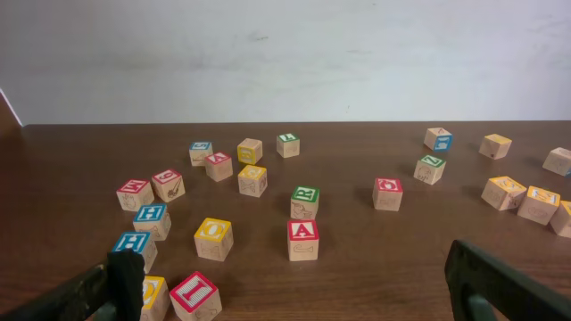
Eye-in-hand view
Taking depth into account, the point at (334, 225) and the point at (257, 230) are 92 mm apart.
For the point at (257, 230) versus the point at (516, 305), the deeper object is the point at (257, 230).
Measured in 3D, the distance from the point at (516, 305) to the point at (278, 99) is 563 mm.
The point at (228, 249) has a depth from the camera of 312 mm.
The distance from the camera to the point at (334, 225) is 349 mm.
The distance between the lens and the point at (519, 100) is 605 mm.
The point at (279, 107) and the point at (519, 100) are 507 mm apart.
